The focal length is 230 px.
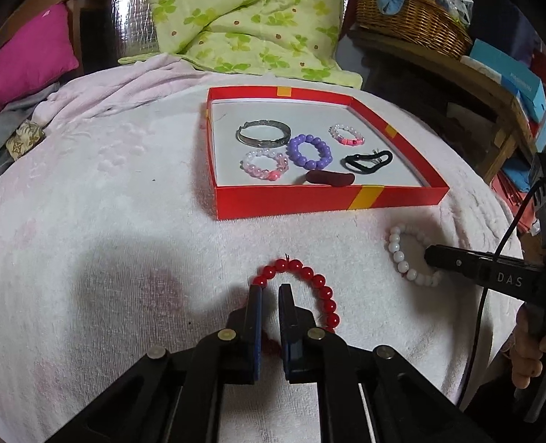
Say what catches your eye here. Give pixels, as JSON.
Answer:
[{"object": "dark red band", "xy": [329, 177]}, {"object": "pink cushion", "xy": [28, 58]}, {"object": "silver bangle", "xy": [263, 134]}, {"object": "wicker basket", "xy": [410, 14]}, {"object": "red bead bracelet", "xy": [316, 285]}, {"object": "green floral quilt", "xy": [252, 29]}]

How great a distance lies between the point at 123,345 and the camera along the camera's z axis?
0.322ft

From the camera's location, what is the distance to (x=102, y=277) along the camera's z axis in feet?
0.401

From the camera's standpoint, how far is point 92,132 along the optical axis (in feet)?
0.865

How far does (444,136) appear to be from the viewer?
0.684m

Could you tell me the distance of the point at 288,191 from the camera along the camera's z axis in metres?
0.159

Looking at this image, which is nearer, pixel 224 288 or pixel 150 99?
pixel 224 288

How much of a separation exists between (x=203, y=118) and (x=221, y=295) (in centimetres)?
26.0

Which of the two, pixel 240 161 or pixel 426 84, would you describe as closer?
pixel 240 161

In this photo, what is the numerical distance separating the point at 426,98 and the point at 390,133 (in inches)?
31.71

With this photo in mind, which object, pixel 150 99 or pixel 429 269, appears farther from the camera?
pixel 150 99

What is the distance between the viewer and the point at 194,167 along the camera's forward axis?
0.214 m

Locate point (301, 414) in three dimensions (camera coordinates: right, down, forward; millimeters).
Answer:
(17, 107, 90)

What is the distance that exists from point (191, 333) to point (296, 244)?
0.314ft

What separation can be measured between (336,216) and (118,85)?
526 millimetres

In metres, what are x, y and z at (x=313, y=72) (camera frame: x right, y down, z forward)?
(0.130, -0.475, 0.592)

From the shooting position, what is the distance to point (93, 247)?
135 mm

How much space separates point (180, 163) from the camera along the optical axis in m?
0.216
